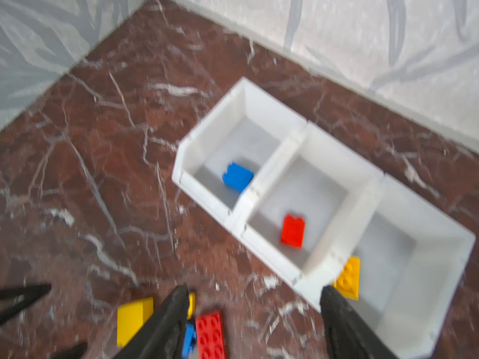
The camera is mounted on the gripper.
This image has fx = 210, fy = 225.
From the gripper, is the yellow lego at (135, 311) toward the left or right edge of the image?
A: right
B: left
B

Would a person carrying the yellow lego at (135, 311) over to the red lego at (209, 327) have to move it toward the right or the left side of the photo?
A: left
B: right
B

